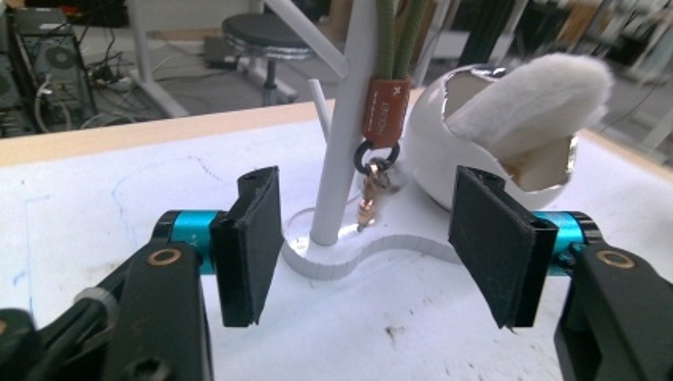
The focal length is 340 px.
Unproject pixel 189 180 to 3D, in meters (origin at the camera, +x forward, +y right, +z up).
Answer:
(0.283, -0.120, 0.008)

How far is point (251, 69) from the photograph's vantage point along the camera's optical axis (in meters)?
1.923

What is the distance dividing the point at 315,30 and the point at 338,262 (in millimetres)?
143

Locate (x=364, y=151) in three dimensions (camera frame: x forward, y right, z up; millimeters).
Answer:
(189, 16, 21)

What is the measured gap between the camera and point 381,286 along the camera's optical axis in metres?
0.237

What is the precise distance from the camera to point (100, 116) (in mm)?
1323

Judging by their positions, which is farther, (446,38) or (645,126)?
(645,126)

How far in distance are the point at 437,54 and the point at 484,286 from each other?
252.4 cm

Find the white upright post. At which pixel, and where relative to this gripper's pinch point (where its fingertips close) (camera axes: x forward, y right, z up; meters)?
[342, 150], offset (0.083, -0.007, 0.029)

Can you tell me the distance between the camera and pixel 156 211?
24.9cm

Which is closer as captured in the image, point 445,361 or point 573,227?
point 573,227

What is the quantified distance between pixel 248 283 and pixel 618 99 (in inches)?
169.92

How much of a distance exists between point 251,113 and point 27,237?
0.254 m

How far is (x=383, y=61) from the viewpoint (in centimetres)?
16.1

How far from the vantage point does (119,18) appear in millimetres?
2063

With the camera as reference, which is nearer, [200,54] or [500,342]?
[500,342]

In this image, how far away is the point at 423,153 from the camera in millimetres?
264

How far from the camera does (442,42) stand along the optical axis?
2.289 m
